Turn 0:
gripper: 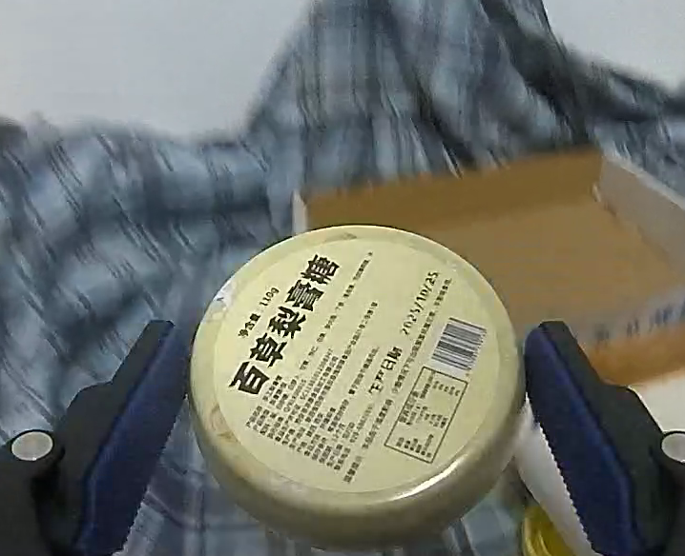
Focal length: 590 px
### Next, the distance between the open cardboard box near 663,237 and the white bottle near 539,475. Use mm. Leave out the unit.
238

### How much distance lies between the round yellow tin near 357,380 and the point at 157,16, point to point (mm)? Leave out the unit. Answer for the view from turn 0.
503

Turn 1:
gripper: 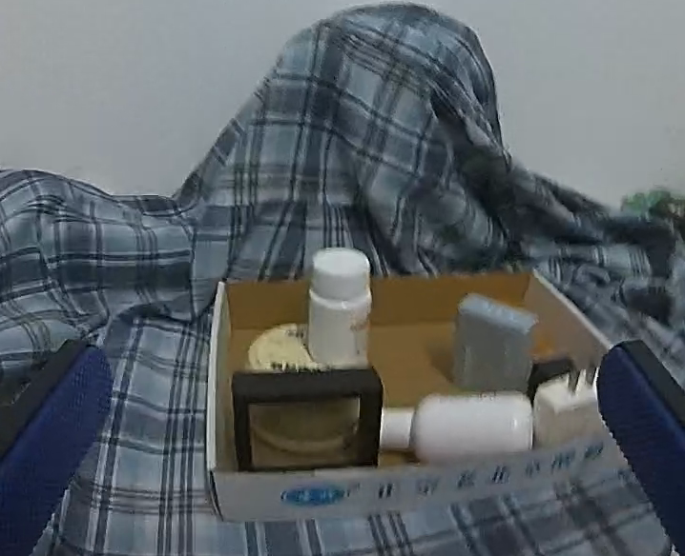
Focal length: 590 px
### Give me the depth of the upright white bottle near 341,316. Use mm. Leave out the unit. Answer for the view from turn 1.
303

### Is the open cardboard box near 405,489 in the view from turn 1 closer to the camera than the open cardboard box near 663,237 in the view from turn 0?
Yes.

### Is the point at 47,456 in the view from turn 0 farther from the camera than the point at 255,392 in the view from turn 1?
No.

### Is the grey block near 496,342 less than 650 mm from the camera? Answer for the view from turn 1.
Yes.

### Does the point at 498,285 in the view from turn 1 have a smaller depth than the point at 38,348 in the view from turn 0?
No.

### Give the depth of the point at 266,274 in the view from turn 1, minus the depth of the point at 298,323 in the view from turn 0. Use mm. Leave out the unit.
306

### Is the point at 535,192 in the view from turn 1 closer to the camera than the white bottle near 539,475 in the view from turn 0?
No.

